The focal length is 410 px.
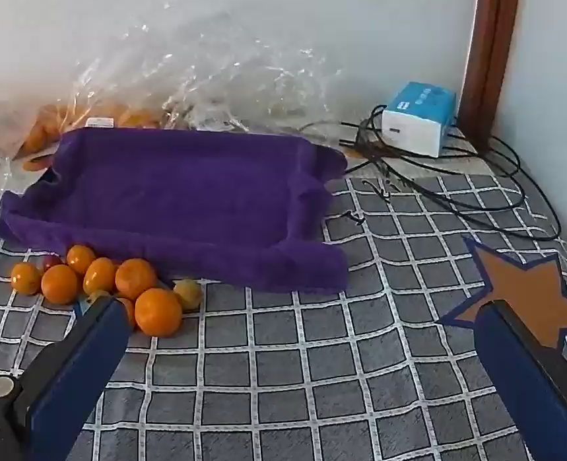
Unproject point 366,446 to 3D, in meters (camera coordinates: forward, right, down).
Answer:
(0.263, 0.057, 0.159)

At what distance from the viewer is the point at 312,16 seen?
22.62 inches

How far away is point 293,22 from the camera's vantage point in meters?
0.579

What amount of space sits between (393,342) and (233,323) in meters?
0.137

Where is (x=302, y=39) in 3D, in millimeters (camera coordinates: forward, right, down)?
(597, 29, -303)

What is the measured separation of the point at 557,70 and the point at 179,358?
0.595m

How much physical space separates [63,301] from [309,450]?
0.258 metres

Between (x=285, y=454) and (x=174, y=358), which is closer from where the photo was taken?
(x=285, y=454)

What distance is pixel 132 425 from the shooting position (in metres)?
0.271

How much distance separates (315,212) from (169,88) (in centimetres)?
32.8

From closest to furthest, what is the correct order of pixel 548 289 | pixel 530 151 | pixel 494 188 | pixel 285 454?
pixel 285 454 → pixel 548 289 → pixel 494 188 → pixel 530 151

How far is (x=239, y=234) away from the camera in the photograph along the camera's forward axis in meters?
0.427

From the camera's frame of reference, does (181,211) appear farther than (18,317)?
Yes

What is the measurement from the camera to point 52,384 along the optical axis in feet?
0.233

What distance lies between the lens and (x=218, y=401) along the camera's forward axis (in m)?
0.293

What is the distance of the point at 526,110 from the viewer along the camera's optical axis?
54.9cm

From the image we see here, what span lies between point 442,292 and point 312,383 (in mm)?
154

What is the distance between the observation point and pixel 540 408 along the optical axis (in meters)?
0.069

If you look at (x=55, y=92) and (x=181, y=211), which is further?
(x=55, y=92)

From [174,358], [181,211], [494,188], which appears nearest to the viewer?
[174,358]

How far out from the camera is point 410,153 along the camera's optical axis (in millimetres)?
558

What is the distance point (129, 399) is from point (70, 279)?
13.5cm

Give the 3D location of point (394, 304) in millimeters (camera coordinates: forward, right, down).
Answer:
(347, 97, 67)
